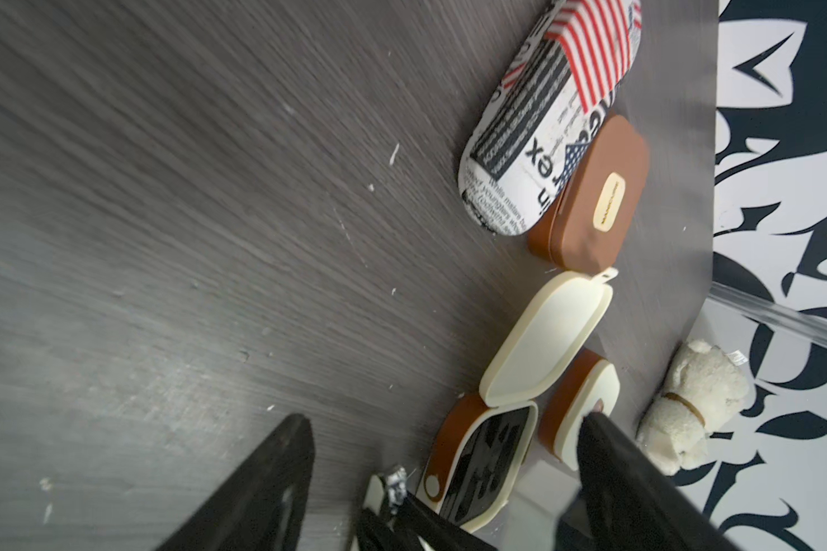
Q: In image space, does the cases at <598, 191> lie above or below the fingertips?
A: The cases at <598, 191> appears above the fingertips in the shot.
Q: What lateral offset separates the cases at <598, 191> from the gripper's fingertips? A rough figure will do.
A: I need to move sideways to line up with the cases at <598, 191>, and the move is 0.11 m right.
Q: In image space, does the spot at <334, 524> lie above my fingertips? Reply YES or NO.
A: NO.
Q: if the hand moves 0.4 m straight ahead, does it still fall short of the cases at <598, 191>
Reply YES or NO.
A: NO
